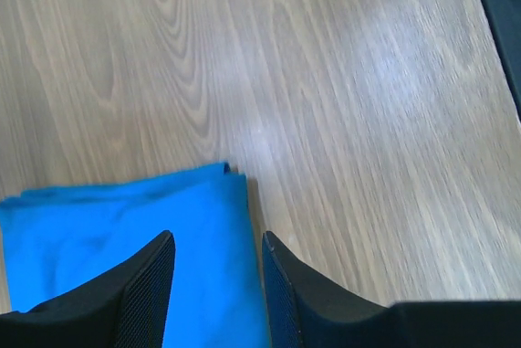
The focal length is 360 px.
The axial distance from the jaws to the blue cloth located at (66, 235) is 66 millimetres.
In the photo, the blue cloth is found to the left of the gripper.
